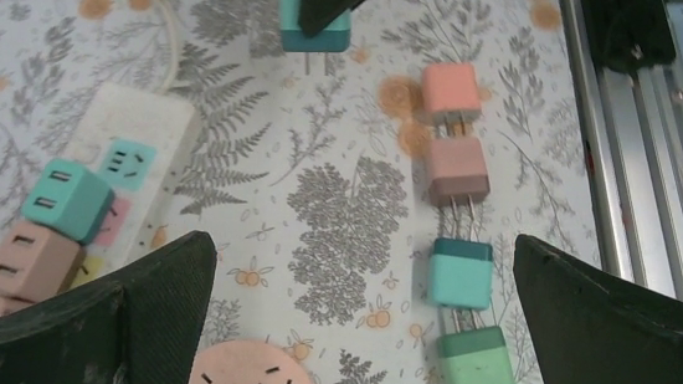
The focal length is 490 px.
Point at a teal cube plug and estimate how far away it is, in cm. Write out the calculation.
Location: (67, 200)
Edge pixels: (36, 183), (104, 217)
Size in the image = sqrt((104 - 36)**2 + (217 - 183)**2) = 76 px
Real size ~ 4.6 cm
Depth = focal length * real size / size in the image = 490 * 4.6 / 76 = 29.7 cm
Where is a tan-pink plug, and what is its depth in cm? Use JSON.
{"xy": [21, 262], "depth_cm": 27.3}
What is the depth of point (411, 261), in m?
0.35
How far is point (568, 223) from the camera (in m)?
0.37
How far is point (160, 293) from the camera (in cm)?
11.1
